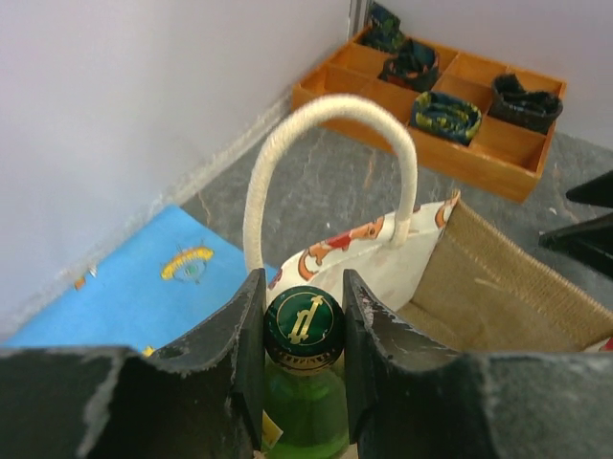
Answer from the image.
How far does the point at <422, 281> lie from the point of view of this shot? A rough figure will do.
=> 32 cm
How far does the point at <379, 168> lie from the point of view of this shot? A rough figure will do.
=> 50 cm
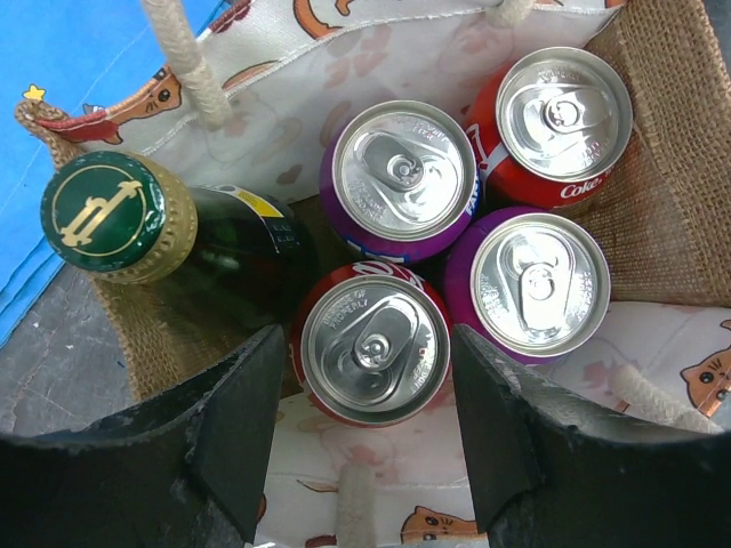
How far does the point at <142, 306> lie from the point of view of this shot? A rough figure will do.
=> 13 cm
How far does the point at <342, 500> lie from the point of view of this shot? A rough figure will do.
=> 14 cm
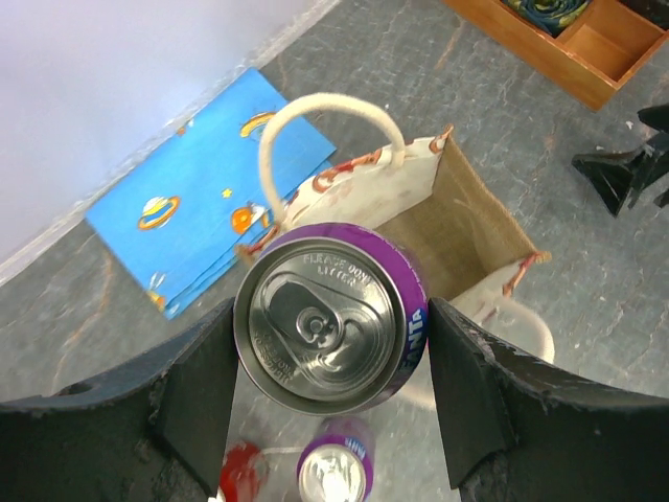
How far does the point at <348, 357> lie from the point of view of this shot? A rough figure will do.
=> 12 cm
How far does the point at <98, 349> lie from the point of view of this shot? A rough figure will do.
=> 48 cm
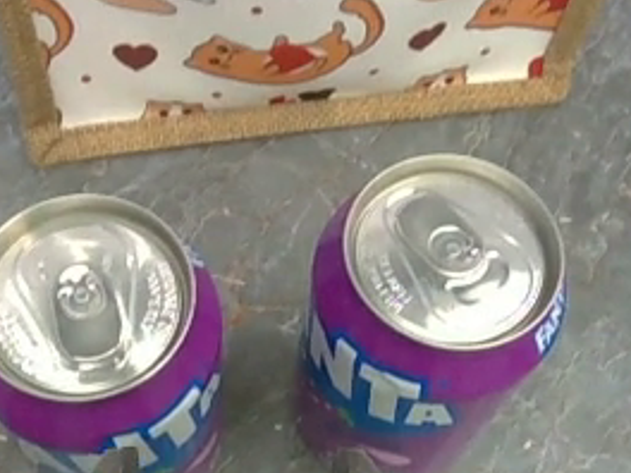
How far does the point at <512, 211> lie from the point of view of this shot? A rough figure will do.
=> 24 cm
How far does the point at <534, 46> lie from the point of view of this shot? A rough figure will do.
=> 38 cm
